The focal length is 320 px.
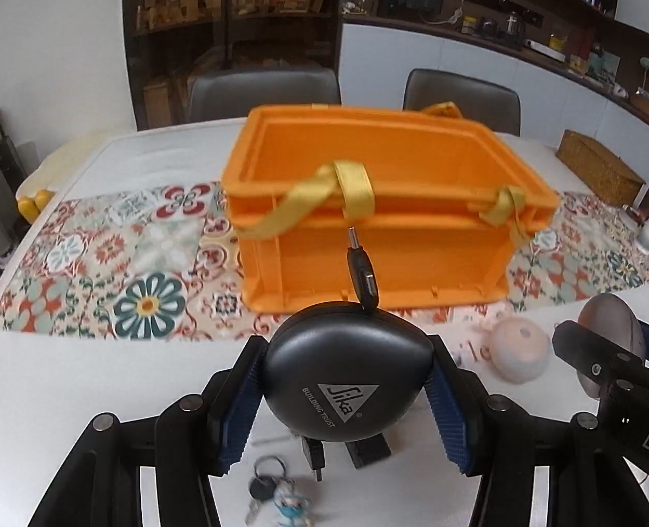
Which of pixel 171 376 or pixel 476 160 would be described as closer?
pixel 171 376

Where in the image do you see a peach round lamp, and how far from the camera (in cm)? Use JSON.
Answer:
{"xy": [519, 350], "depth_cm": 25.2}

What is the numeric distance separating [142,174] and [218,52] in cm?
91.5

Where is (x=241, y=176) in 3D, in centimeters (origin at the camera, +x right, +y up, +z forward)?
(-6.2, 6.4, 22.7)

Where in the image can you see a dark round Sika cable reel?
[345, 376]

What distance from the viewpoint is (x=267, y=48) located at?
1291mm

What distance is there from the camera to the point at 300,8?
950mm

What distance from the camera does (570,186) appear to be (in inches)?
22.88

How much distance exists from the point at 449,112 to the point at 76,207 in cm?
60.8

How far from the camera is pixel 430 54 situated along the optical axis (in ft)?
3.205

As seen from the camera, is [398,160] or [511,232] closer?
[511,232]

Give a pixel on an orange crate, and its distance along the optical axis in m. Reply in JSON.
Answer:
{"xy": [379, 215], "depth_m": 0.237}

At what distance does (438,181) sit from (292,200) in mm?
276

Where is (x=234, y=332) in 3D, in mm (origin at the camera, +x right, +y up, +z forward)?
(-87, -66, 296)

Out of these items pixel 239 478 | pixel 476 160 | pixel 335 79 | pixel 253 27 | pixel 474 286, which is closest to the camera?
pixel 239 478

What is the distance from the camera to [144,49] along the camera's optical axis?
92.9 cm

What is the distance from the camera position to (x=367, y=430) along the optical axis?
0.100 m

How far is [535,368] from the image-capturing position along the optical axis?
0.244m

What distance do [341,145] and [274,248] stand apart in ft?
0.602

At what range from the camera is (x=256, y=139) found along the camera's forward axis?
0.963 feet
